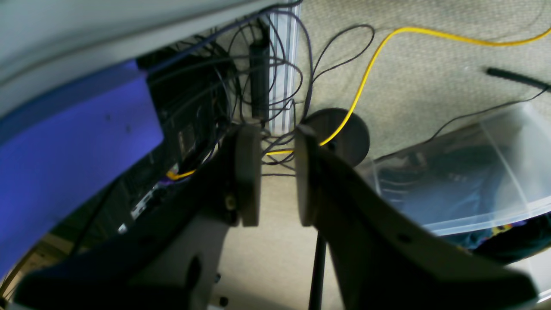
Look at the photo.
Input: How far back from the lens is the spot at (204, 223) (centimeters)?
Output: 7.6 centimeters
Input: Which one's further back, the spot at (273, 226) or the spot at (543, 93)?
Output: the spot at (273, 226)
Input: Give me the depth of the spot at (190, 227). (in centimeters)
Output: 6.6 centimeters
Input: Please compute the straight-line distance between the spot at (273, 226) and the spot at (99, 234). (in centimeters)
Output: 79.0 centimeters
Input: i need the depth for the spot at (544, 103)
(in centimeters)
Output: 53.4 centimeters
Input: Which of the spot at (99, 234) and the spot at (145, 44) is the camera farther from?
Output: the spot at (99, 234)
Input: What is the true 3D distance from the spot at (190, 227) to the spot at (204, 223) (centimeters)?
Output: 0.9 centimeters
